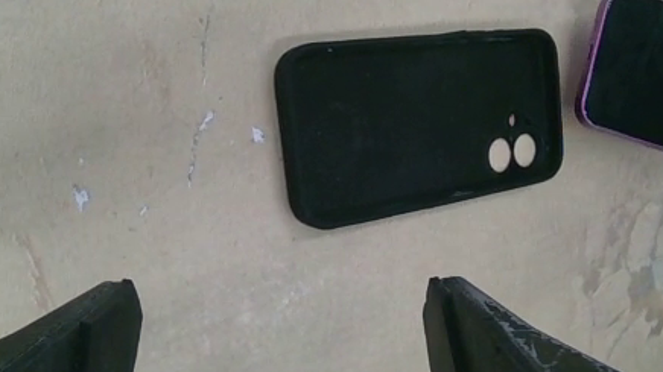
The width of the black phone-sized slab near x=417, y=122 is 7.8 cm.
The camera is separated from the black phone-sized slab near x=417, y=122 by 29.3 cm.
